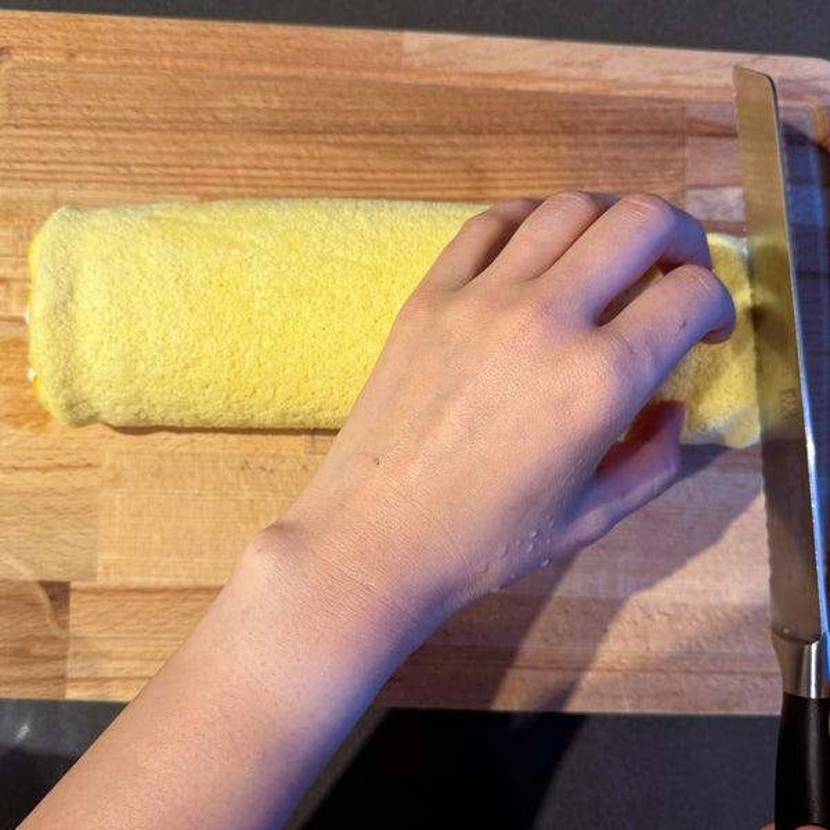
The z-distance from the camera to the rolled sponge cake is 380 millimeters.
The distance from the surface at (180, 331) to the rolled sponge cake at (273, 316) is 31 millimeters.
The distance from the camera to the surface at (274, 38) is 439 millimeters.
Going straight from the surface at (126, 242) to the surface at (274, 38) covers 113 millimeters.
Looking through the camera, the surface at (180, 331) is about 378 millimeters away.
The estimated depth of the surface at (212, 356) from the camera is 381 millimeters.
